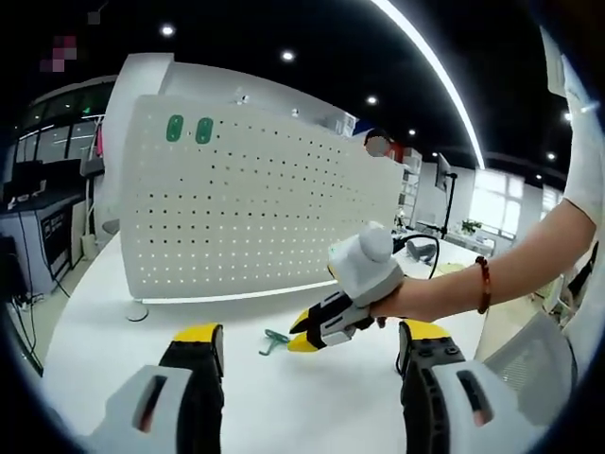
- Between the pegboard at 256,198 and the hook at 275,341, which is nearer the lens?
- the hook
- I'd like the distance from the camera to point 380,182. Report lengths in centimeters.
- approximately 52.4 centimeters
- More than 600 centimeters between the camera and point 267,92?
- no
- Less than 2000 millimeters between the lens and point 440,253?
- yes
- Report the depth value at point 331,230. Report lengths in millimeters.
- approximately 471 millimeters
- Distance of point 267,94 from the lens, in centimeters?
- approximately 243.4 centimeters
